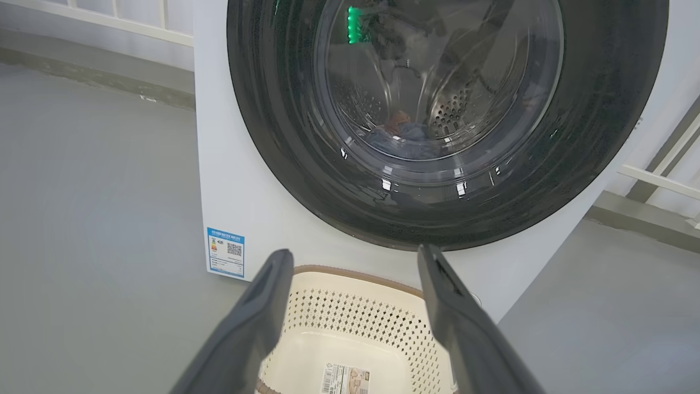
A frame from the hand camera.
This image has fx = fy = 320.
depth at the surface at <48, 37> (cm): 116.3
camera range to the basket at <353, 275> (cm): 51.6
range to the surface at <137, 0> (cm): 101.2
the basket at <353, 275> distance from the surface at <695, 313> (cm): 109.5
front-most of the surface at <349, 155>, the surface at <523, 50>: surface at <523, 50>
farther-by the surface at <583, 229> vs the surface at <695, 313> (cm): 28.6
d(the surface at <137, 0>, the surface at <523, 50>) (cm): 120.4
